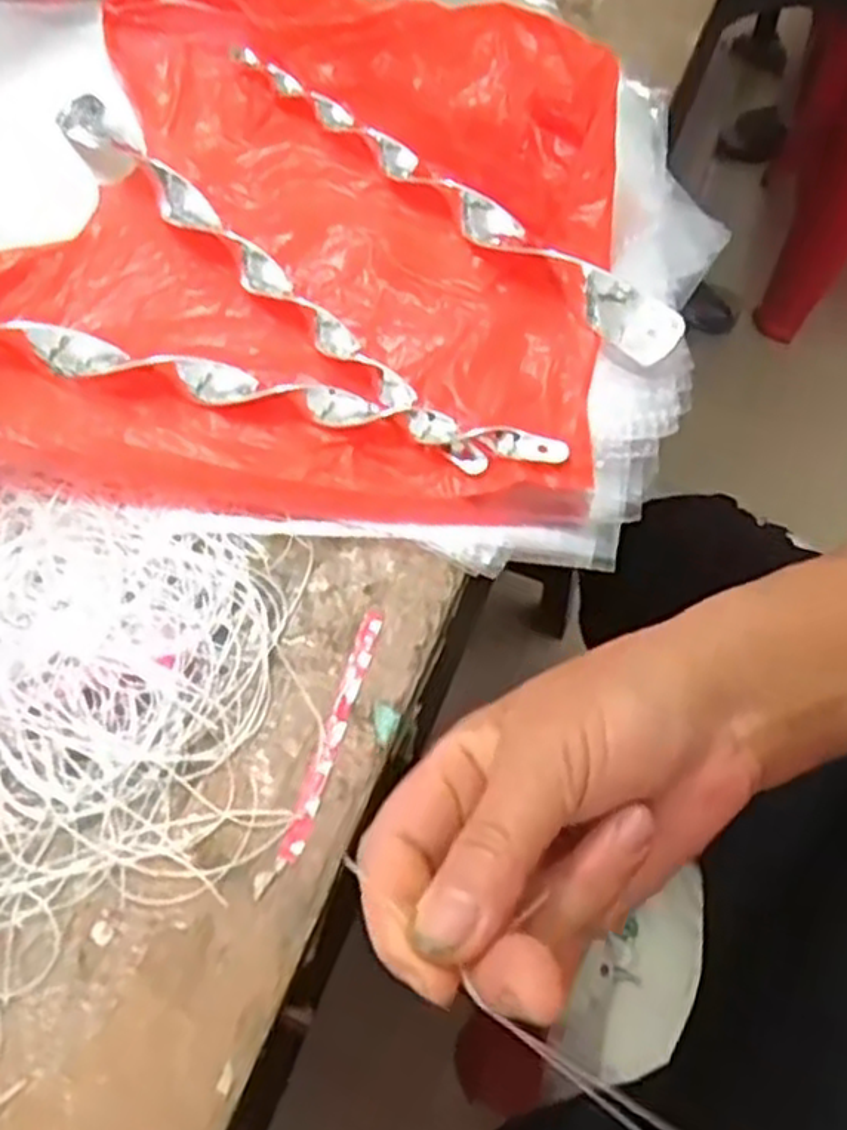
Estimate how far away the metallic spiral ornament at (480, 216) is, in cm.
42.4
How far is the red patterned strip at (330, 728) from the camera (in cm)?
31.3
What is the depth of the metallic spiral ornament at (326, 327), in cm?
40.5
